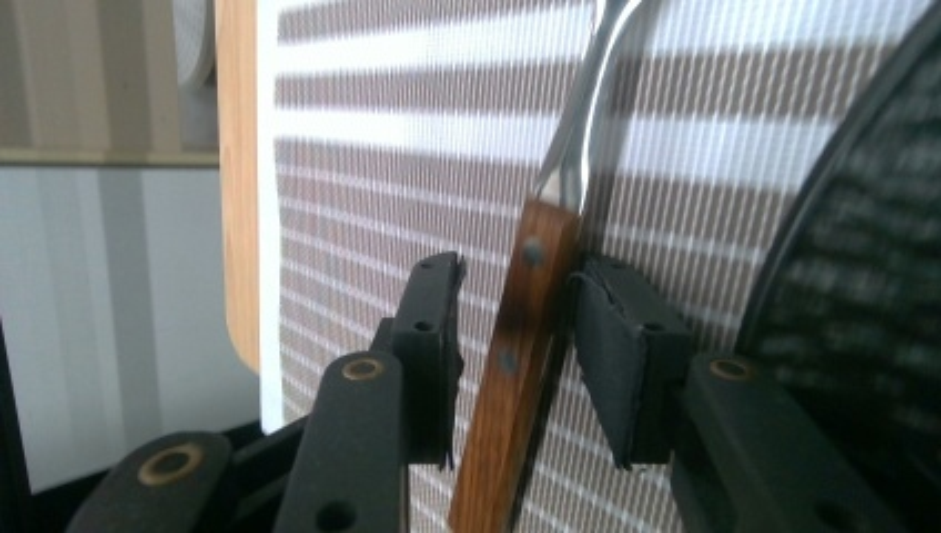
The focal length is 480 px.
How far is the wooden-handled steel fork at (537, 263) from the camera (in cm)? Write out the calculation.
True size ≈ 1.2 cm
Edges: (510, 257), (568, 271)
Apparent size = √((568 − 510)² + (271 − 257)²) = 60 px
Depth = focal length × true size / apparent size = 480 × 1.2 / 60 = 9.6 cm
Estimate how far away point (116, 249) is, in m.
1.009
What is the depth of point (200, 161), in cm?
112.7
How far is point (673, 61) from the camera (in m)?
0.089
